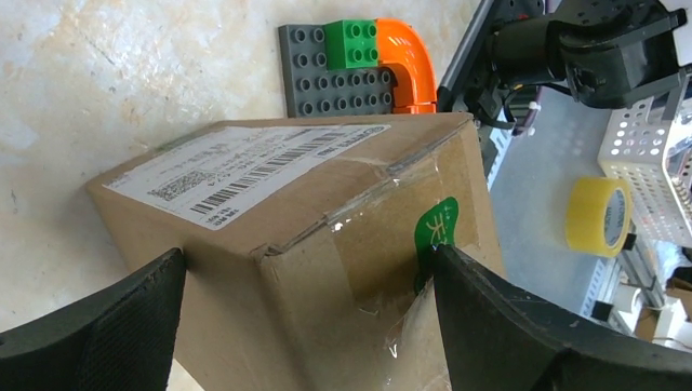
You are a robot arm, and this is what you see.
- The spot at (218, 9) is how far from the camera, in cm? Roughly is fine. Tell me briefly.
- The camera sees the spot at (218, 9) at a depth of 28 cm.
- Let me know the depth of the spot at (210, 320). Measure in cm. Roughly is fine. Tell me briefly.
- The range from the camera to the spot at (210, 320) is 15 cm.
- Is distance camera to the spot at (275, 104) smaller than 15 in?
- Yes.
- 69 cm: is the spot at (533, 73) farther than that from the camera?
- No.
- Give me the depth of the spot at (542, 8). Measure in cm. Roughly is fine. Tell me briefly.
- In camera coordinates, the spot at (542, 8) has a depth of 53 cm.
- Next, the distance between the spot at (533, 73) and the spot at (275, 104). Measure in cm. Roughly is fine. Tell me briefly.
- The 3D distance between the spot at (533, 73) and the spot at (275, 104) comes to 26 cm.
